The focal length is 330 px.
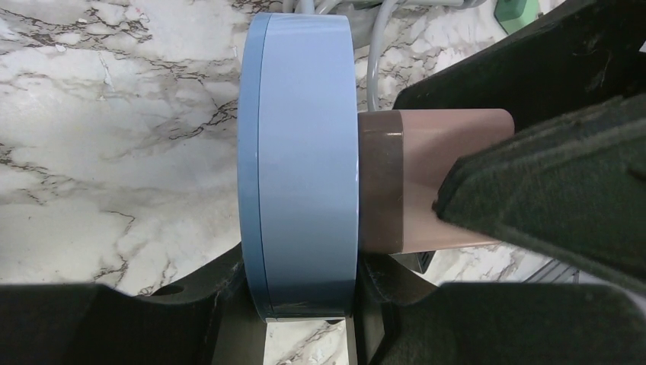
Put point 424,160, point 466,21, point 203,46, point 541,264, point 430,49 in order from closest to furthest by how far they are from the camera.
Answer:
point 424,160, point 203,46, point 430,49, point 466,21, point 541,264

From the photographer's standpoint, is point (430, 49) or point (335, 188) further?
point (430, 49)

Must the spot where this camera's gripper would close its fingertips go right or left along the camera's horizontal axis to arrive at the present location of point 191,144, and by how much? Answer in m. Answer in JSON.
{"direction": "left", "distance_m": 0.076}

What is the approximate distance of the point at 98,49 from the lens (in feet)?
0.556

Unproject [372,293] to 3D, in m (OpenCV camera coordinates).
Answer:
(0.010, 0.023, 0.072)

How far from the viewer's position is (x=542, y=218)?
0.069 meters

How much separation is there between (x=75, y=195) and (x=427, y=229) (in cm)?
18.1

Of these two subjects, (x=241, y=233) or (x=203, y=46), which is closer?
(x=241, y=233)

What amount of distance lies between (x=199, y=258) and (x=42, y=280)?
8.0cm

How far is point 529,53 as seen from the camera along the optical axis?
4.44 inches

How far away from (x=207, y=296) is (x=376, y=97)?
17.8 cm

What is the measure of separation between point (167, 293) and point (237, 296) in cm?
1.5

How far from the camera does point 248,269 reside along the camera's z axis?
8.4cm

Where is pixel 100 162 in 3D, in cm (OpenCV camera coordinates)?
(-12.2, -1.3, 17.7)

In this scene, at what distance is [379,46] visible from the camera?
206 millimetres

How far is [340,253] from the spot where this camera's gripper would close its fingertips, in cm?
7.0

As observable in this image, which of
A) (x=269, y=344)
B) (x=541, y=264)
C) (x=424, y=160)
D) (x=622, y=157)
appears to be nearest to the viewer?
(x=622, y=157)

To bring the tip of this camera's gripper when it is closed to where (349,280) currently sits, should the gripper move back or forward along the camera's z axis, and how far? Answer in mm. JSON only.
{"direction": "back", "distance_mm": 65}

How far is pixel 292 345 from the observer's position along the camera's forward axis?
275mm

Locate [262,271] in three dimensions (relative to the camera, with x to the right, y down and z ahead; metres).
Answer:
(-0.016, 0.021, 0.081)

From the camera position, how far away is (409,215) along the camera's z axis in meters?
0.090

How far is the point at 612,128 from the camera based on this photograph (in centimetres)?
6.0

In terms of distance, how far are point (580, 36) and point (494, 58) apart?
28 mm

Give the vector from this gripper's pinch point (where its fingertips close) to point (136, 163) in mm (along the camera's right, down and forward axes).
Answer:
(-101, -32, 38)

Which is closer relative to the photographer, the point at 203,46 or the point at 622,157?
the point at 622,157

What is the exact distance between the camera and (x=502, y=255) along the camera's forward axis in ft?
1.584
